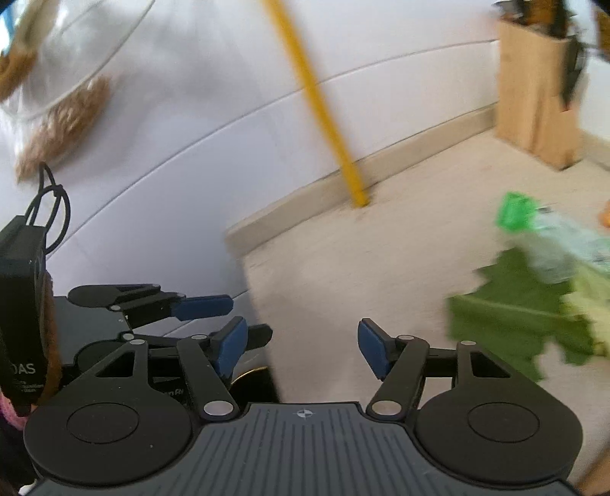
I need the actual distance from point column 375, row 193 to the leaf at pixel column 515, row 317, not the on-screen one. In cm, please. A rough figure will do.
My estimate is 26cm.
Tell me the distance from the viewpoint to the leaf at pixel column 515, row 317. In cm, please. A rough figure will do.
19cm from the camera.
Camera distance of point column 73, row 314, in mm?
It's roughly 143mm from the lens.
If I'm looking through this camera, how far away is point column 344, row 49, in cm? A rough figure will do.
The depth is 30cm.
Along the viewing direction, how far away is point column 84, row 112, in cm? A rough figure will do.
Somewhere near 21cm.
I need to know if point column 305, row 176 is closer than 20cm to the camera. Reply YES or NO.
NO.
